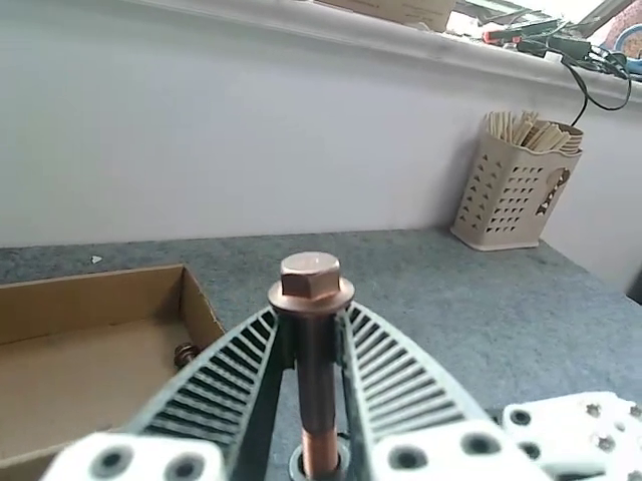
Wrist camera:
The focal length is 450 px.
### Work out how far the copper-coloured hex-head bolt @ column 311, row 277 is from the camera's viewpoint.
About 116 millimetres

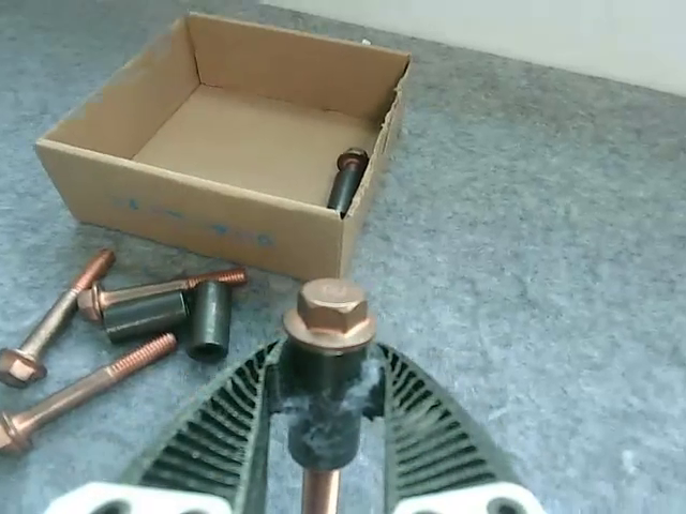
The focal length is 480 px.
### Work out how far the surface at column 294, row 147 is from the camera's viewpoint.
About 306 millimetres

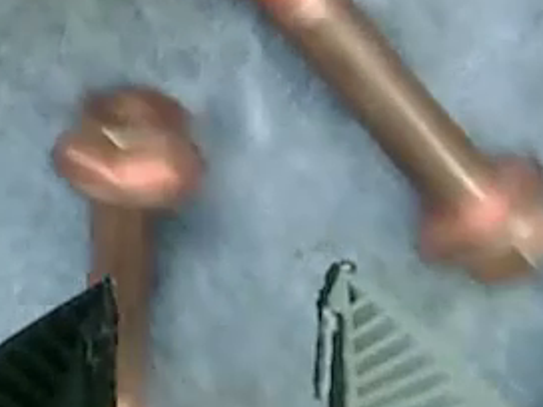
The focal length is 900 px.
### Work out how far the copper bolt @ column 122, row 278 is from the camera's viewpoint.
About 134 millimetres

